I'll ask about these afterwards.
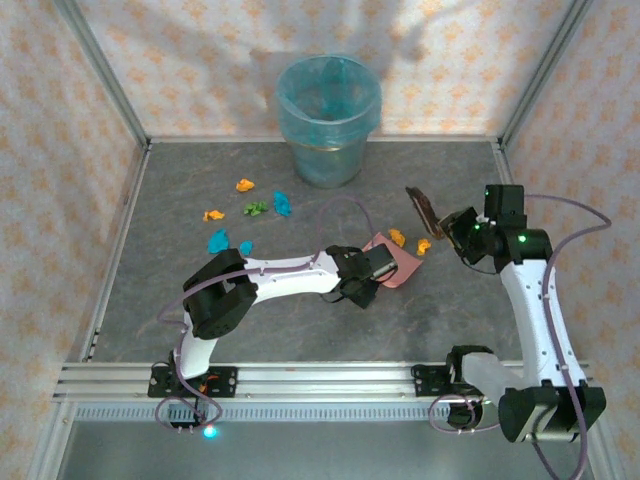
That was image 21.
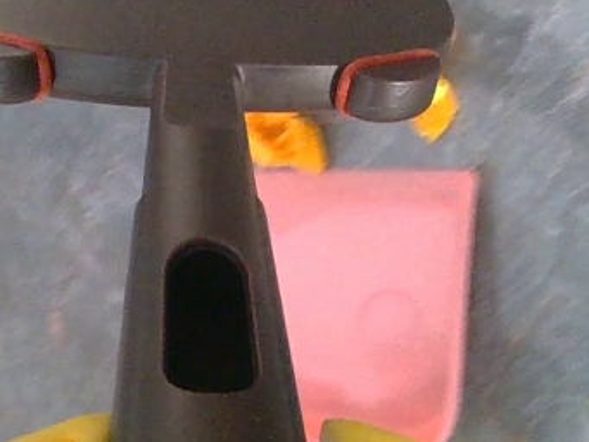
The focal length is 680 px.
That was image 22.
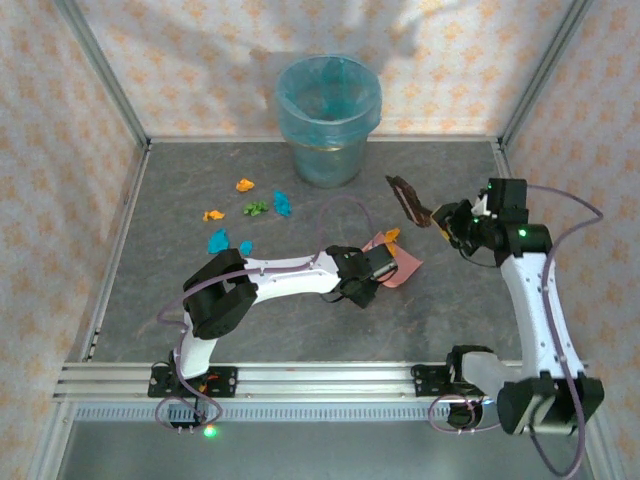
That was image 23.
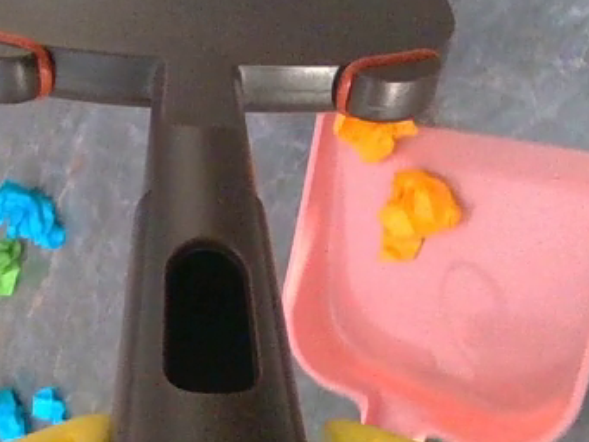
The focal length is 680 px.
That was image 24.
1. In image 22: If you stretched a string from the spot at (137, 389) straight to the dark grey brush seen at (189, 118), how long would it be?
65 millimeters
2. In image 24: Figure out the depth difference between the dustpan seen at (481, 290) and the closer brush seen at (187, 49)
155 millimeters
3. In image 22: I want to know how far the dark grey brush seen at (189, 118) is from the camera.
133 millimeters
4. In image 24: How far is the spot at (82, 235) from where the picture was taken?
493 millimeters
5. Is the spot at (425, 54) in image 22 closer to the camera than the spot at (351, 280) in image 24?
Yes
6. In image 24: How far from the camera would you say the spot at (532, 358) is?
299 millimeters
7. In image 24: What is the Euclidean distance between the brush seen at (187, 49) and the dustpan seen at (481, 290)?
200 millimeters
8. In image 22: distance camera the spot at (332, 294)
321 millimeters
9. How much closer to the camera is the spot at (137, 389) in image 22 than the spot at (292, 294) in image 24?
268 millimeters
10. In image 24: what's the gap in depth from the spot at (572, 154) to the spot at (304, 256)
75 millimeters
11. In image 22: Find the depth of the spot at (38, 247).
429 millimeters
